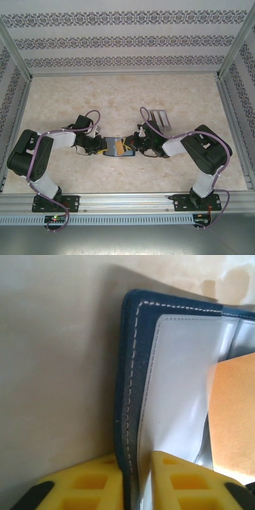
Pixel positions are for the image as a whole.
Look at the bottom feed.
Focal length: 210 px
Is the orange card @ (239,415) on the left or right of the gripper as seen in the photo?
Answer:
right
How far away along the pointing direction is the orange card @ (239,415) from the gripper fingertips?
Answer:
1in
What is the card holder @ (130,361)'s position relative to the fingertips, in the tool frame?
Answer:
left 0in, up 2in, back 0in
